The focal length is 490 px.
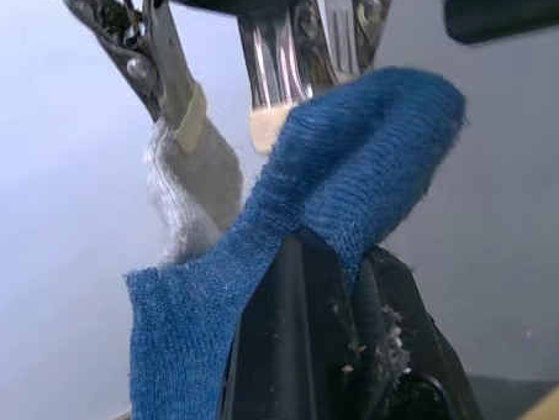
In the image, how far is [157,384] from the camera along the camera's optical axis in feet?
0.330

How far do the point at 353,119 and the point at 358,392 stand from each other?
0.186ft

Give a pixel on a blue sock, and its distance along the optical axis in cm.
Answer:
(298,192), 10.0 cm

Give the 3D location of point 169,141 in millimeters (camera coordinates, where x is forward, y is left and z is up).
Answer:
(135, 31, 19)

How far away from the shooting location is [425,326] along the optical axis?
7.1 centimetres

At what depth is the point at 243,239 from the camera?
0.110 meters

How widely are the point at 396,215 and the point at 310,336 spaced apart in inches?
1.65

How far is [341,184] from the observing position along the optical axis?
0.311 feet

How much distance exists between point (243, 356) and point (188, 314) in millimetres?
41

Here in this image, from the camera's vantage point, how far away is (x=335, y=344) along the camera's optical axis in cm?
6.3

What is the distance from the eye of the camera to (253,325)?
0.235 feet

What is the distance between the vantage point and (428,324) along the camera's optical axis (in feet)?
0.235

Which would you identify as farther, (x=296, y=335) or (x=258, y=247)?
(x=258, y=247)

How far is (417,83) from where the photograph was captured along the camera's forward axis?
0.105 m

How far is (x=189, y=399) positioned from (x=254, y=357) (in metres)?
0.041

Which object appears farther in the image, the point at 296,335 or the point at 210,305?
the point at 210,305

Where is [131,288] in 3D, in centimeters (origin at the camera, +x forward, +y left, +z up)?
(10.9, 3.4, -1.8)

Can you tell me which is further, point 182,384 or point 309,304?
point 182,384
